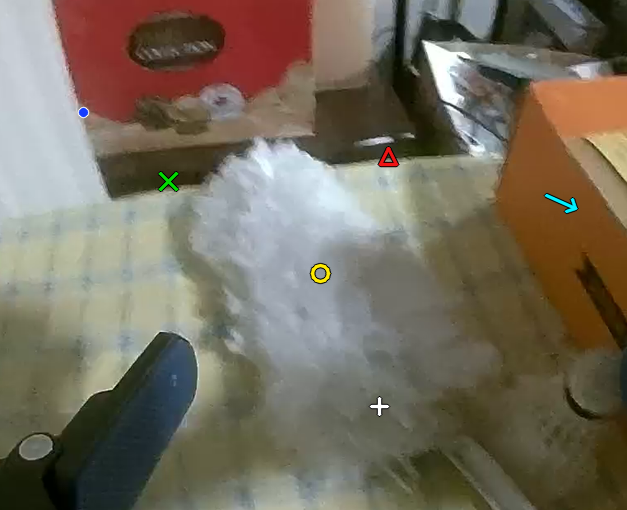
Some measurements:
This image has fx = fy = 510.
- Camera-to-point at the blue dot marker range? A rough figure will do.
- approximately 23 inches
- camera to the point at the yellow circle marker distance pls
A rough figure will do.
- approximately 9 inches
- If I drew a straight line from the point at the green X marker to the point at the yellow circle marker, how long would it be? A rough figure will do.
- approximately 18 inches
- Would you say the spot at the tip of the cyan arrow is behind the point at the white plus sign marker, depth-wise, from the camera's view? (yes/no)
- yes
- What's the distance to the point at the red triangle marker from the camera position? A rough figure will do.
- approximately 26 inches
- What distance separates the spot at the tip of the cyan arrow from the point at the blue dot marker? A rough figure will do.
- approximately 22 inches
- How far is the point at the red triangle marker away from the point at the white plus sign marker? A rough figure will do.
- approximately 20 inches
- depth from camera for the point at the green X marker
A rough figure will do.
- approximately 25 inches
